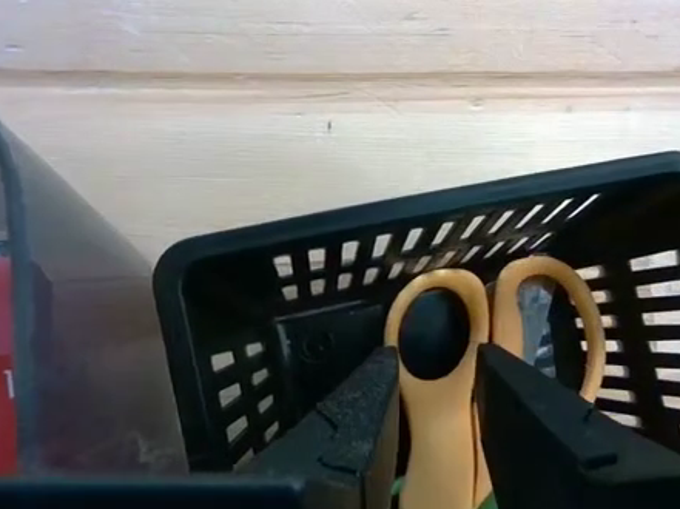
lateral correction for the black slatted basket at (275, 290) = Left: 0.04 metres
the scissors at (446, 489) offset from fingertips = Right: 0.00 metres; down: 0.03 metres; back: 0.01 metres
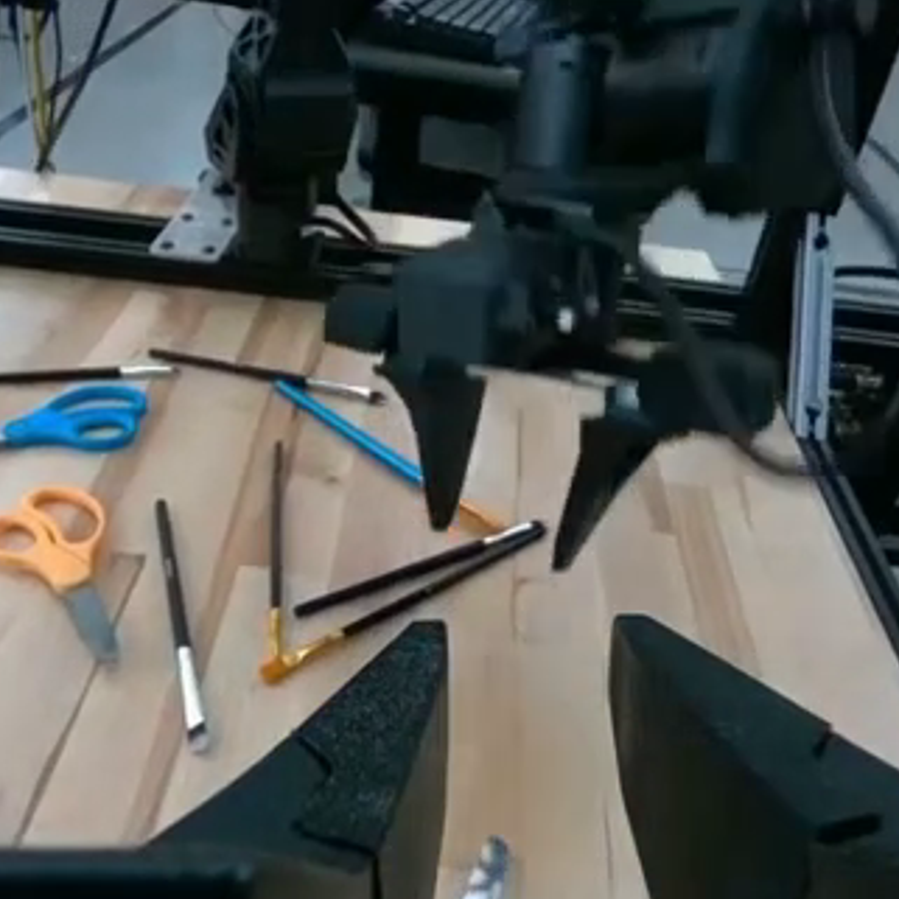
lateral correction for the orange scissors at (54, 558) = Left: 0.19 metres
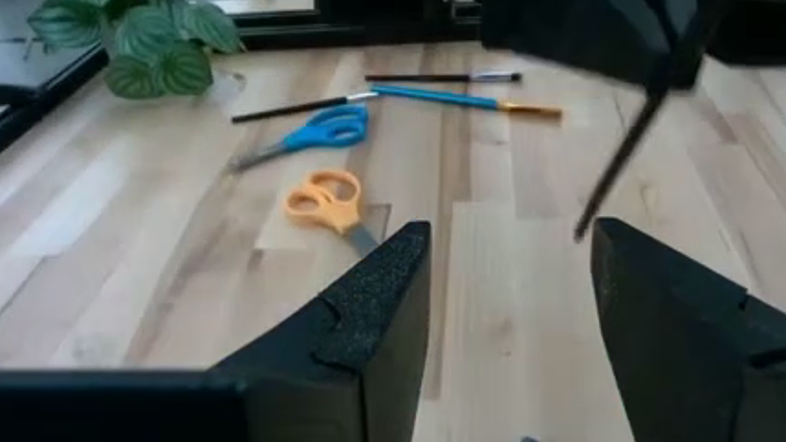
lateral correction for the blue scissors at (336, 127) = Left: 0.11 metres
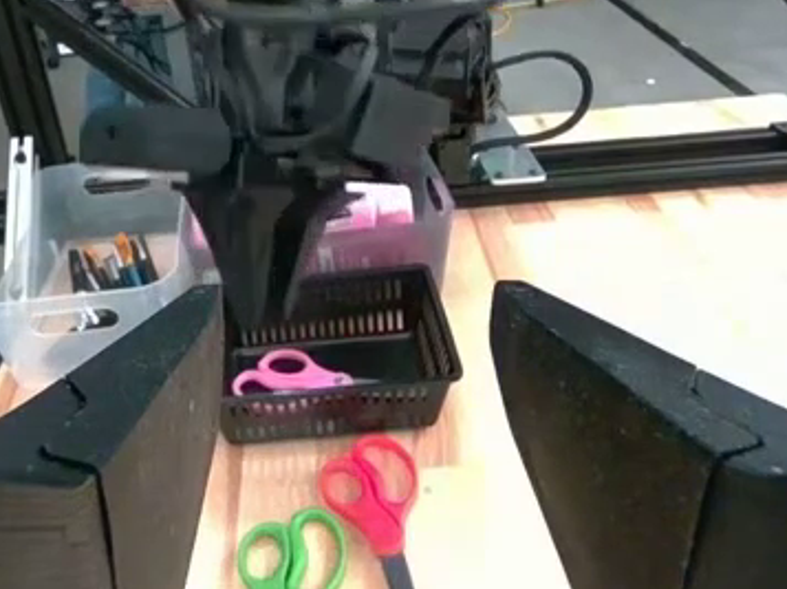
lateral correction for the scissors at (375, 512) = Right: 0.03 metres
